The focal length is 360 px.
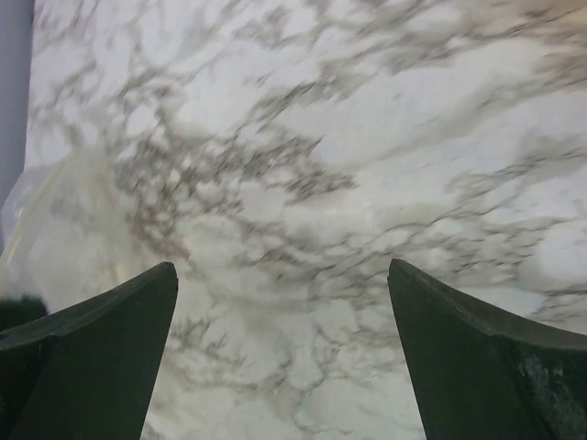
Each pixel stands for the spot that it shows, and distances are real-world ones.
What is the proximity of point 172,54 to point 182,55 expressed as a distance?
16 millimetres

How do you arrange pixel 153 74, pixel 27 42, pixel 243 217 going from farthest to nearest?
pixel 27 42, pixel 153 74, pixel 243 217

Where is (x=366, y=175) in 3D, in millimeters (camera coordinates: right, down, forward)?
(61, -40, 314)

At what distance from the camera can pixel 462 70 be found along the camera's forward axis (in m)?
0.281

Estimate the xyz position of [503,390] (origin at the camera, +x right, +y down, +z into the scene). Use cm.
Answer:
(3.9, 3.1, 6.6)

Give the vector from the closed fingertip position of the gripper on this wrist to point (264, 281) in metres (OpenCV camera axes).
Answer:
(-0.025, 0.040, 0.209)

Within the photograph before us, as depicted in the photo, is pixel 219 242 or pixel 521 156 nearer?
pixel 521 156

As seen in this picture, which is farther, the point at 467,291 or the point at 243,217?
the point at 243,217

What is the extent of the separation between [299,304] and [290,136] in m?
0.162

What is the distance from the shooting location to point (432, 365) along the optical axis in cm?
10.1

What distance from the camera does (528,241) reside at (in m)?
0.258

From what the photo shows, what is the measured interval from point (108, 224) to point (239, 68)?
0.265 metres

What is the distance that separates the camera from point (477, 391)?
0.076 m

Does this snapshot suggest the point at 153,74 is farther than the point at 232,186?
Yes

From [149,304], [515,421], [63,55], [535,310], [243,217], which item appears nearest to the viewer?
[515,421]

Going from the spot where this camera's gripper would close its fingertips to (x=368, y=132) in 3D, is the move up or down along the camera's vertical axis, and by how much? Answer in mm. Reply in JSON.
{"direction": "up", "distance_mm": 98}

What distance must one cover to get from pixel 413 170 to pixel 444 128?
0.040 metres

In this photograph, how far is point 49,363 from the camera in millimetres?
73

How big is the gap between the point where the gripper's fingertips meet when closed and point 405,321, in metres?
0.053

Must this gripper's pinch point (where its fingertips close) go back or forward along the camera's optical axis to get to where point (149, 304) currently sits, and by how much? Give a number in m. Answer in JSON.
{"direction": "back", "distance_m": 0.029}

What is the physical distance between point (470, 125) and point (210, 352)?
0.333m

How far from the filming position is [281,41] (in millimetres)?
357

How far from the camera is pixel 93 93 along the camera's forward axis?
49.1 cm

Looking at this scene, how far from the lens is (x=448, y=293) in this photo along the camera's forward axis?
10.3 cm

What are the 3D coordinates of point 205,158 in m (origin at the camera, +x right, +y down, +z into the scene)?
(-0.099, -0.070, 0.397)

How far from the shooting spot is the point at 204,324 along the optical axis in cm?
39.1

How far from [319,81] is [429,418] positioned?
0.983 feet
